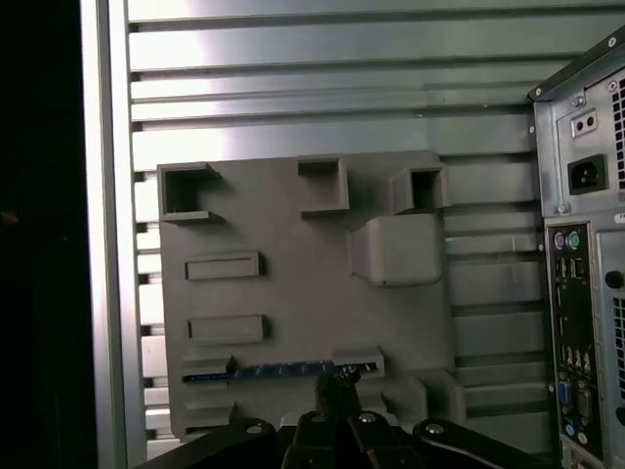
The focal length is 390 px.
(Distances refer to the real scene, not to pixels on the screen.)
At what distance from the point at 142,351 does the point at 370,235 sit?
8.76 inches

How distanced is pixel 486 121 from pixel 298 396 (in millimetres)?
260

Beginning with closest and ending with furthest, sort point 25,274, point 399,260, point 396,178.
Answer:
point 399,260 → point 396,178 → point 25,274

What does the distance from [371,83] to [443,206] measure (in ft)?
0.390

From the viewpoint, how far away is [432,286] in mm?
297

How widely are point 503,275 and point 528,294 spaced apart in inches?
1.01

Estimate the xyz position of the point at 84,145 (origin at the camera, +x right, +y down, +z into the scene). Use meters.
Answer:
(-0.177, -0.074, 0.300)

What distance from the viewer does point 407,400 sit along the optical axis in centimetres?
29.0

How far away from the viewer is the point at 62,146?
3.533 feet

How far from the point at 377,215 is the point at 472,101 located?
0.400 feet

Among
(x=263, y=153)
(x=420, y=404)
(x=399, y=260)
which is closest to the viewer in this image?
(x=399, y=260)

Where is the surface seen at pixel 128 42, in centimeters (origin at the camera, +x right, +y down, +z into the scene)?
(-14.5, -15.6, 30.4)

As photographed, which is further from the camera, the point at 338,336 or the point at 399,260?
the point at 338,336

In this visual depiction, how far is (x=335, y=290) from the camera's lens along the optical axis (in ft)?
0.962

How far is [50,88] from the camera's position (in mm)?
1082

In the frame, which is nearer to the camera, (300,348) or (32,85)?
(300,348)

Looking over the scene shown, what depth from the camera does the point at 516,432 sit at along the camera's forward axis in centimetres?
30.0

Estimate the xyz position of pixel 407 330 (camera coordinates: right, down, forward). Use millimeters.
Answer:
(74, 69, 295)

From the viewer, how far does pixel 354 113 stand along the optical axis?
305mm

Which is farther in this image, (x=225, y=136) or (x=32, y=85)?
(x=32, y=85)

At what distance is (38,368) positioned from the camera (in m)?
1.051

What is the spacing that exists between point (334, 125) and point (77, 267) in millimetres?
1027

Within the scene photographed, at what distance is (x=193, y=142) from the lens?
0.989ft
